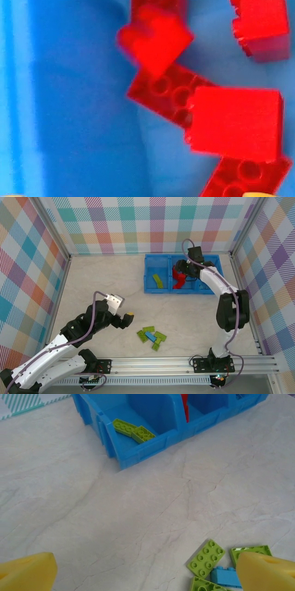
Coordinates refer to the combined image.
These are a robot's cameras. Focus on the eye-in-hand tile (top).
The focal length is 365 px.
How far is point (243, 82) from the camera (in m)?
0.220
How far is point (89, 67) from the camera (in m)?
0.193
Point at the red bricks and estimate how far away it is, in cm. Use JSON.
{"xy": [233, 122], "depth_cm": 16.4}
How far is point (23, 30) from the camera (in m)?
0.154
